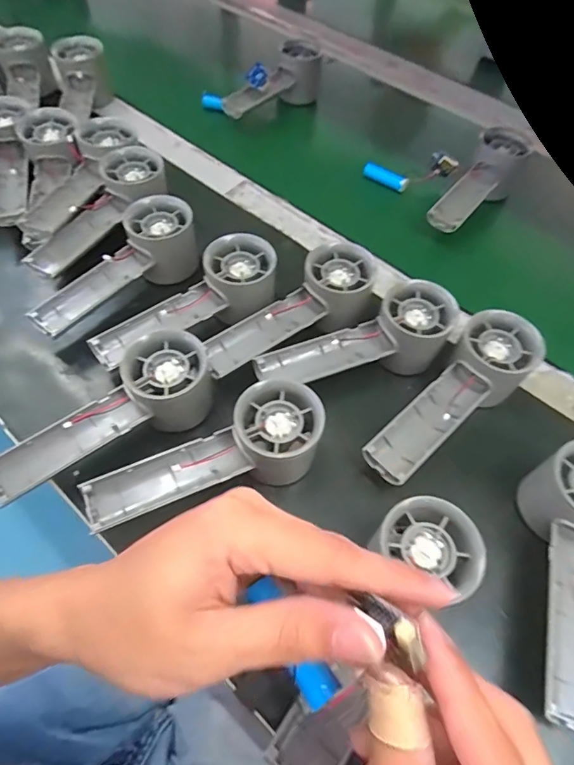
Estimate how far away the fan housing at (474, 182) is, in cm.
48.4
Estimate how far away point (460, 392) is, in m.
0.304
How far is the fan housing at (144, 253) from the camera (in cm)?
39.2
